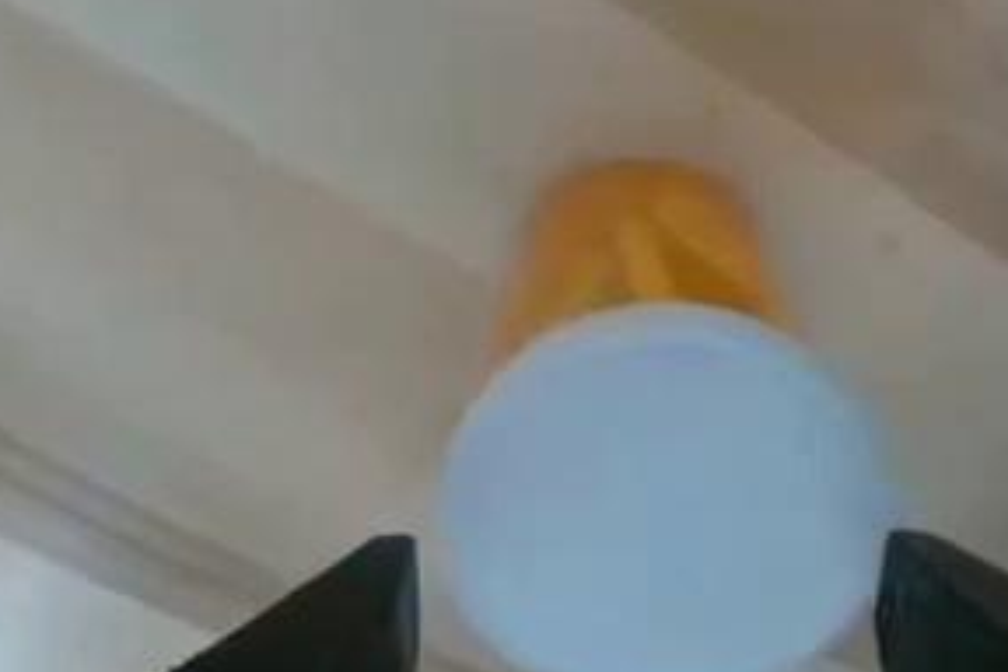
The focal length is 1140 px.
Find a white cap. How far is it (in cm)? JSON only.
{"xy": [670, 502], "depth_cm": 10.9}
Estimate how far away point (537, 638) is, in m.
0.115
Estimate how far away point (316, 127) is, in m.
0.159
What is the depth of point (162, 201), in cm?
16.5
